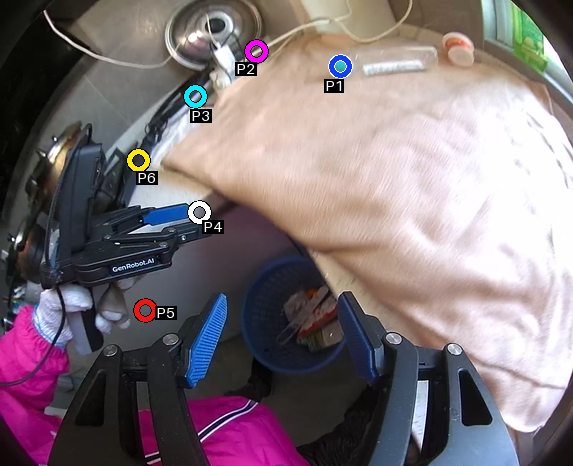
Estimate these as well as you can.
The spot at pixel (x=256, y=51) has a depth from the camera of 35.0 cm.
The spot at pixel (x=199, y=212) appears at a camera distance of 29.9 cm.
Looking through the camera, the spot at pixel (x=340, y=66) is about 26.1 cm away.
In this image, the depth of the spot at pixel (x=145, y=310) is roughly 45.3 cm.
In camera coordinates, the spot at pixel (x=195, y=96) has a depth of 42.0 cm.
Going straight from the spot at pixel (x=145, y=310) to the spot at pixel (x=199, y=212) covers 34.9 cm.
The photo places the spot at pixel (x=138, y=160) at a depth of 38.7 cm.
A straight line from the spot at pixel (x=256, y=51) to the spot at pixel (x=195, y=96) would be 18.1 cm long.
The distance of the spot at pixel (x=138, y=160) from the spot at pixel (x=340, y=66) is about 43.8 cm.
